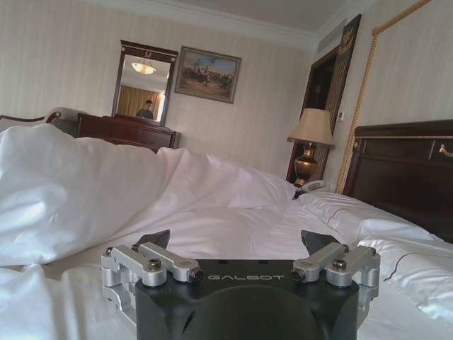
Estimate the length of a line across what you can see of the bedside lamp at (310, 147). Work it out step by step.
True size ≈ 58.2 cm
Endpoints: (306, 108), (314, 171)
Apparent size = √((314 − 306)² + (171 − 108)²) = 64 px
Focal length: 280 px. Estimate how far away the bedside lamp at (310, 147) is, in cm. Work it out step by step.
Distance from the camera = focal length × true size / apparent size = 280 × 58.2 / 64 = 254.6 cm
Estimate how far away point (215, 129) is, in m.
3.757
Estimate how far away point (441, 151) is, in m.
1.292
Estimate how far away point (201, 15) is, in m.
3.562
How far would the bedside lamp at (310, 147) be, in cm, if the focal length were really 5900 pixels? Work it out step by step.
Distance from the camera = focal length × true size / apparent size = 5900 × 58.2 / 64 = 5365.3 cm
